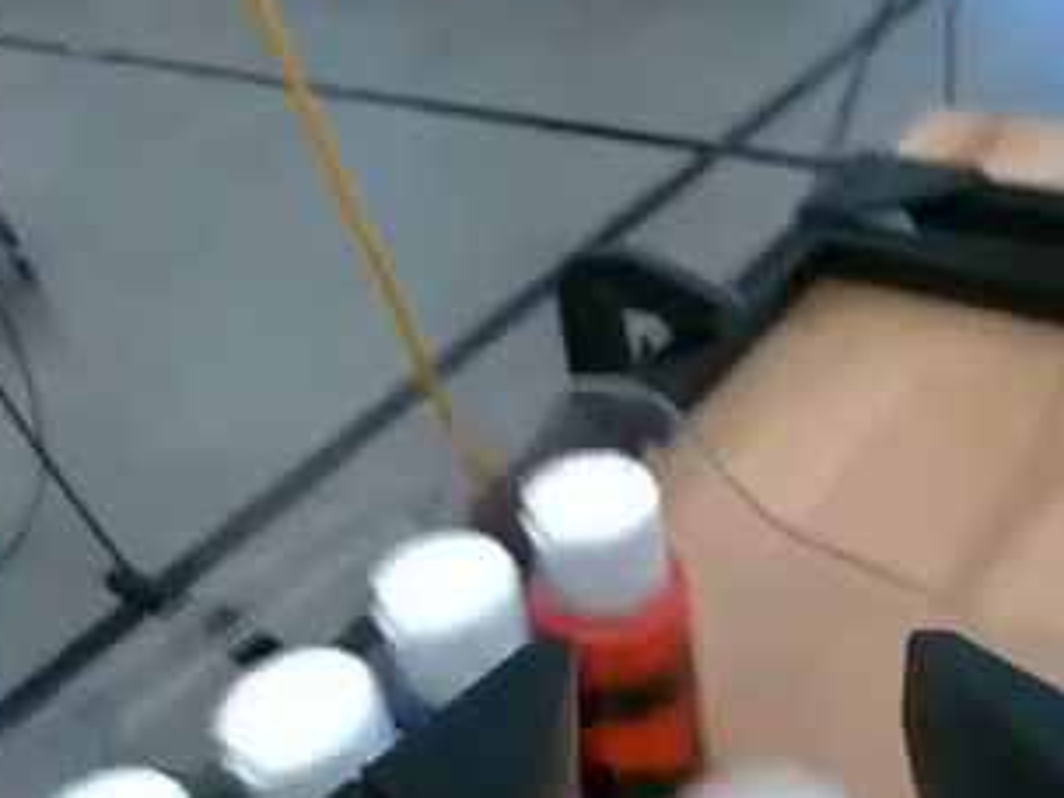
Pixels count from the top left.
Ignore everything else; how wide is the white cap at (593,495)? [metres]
0.025m
